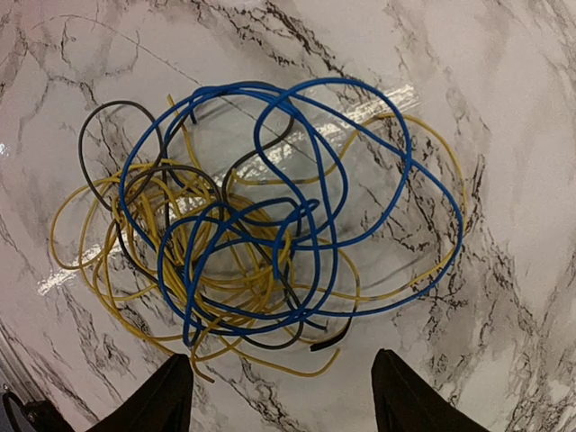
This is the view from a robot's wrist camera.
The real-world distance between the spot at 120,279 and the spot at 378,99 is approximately 16.3 cm.
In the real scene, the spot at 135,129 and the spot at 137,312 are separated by 10.2 cm, point to point.
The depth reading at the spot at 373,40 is 12.4 cm.
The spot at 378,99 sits 12.8 cm from the camera.
